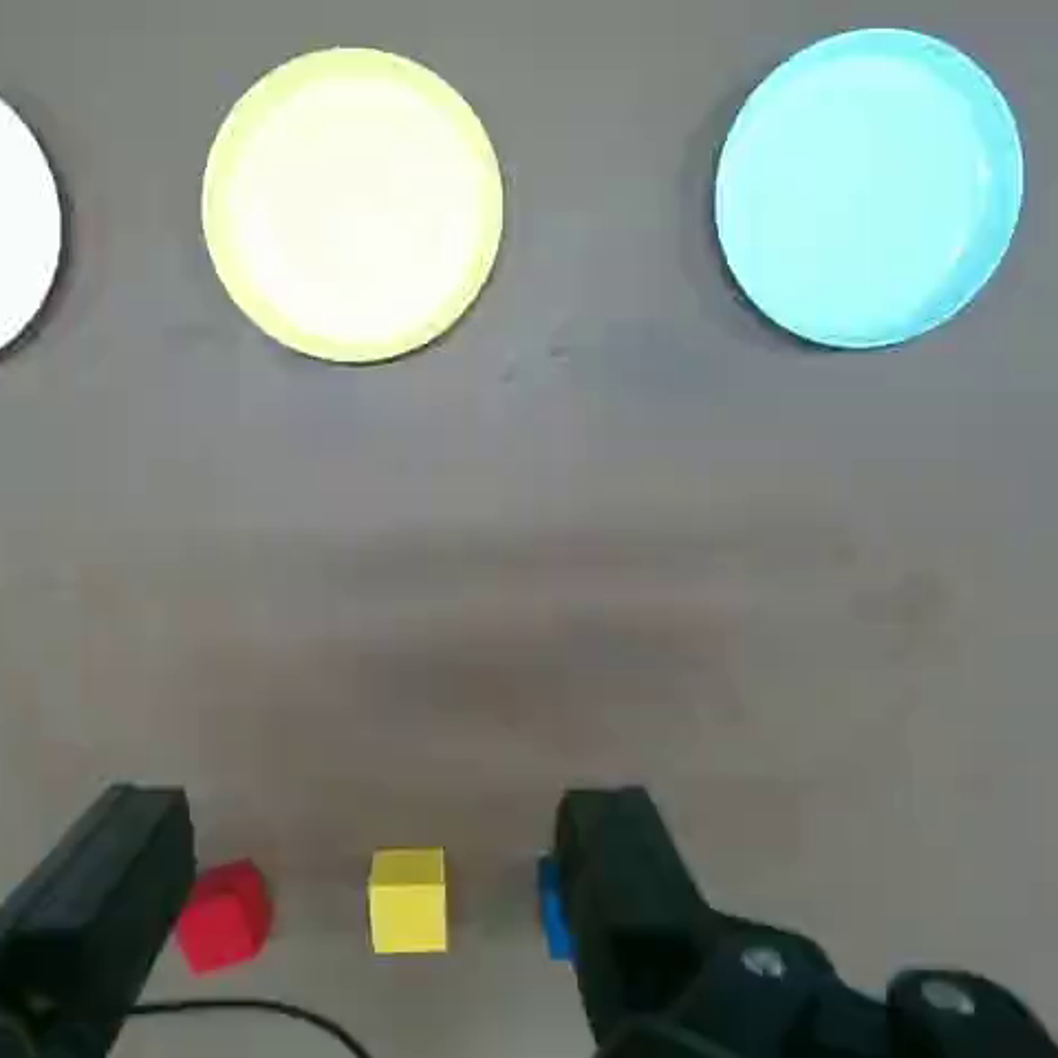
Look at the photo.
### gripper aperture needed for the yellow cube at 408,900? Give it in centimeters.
5.3 cm

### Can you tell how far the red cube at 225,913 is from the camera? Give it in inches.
21.9 in

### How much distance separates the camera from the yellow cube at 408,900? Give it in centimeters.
55.6 cm

